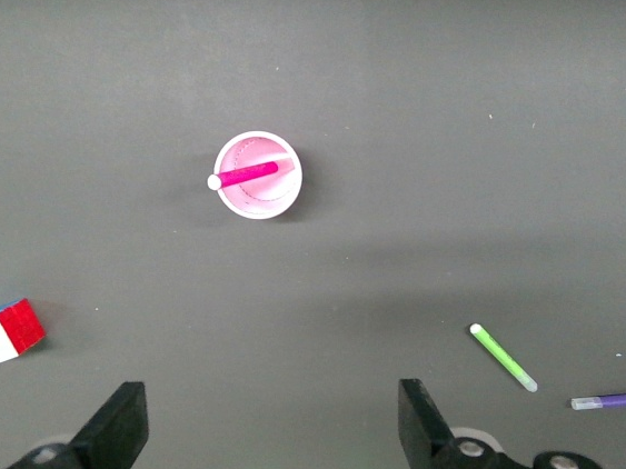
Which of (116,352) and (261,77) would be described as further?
(116,352)

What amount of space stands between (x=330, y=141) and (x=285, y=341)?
27.4 centimetres

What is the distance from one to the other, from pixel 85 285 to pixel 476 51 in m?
0.57

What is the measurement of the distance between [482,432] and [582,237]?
0.31 metres

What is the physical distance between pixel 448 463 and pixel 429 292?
1.617 ft

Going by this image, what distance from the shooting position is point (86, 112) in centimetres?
52.0

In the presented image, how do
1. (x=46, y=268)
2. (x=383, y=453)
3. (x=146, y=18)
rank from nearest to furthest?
1. (x=146, y=18)
2. (x=46, y=268)
3. (x=383, y=453)

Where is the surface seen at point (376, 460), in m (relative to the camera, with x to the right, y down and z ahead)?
(0.094, 0.337, 0.631)

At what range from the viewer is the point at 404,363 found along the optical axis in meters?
0.60

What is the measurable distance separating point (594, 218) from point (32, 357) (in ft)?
2.56

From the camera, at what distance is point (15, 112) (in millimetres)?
518

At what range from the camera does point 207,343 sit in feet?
1.93

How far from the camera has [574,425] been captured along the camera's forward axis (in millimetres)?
621

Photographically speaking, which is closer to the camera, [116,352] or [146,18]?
[146,18]

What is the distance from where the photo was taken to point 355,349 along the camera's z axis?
1.942ft

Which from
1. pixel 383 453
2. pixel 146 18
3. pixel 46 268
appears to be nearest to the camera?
pixel 146 18

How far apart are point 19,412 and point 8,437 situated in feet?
0.16

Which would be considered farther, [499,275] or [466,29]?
[499,275]

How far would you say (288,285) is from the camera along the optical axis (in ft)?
1.87

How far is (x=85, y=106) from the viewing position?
51.8 centimetres

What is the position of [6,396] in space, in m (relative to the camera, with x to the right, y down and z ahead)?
(-0.445, 0.235, 0.601)

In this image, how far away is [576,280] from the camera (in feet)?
1.89

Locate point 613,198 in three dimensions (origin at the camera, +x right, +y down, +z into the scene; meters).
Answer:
(0.380, -0.045, 0.552)
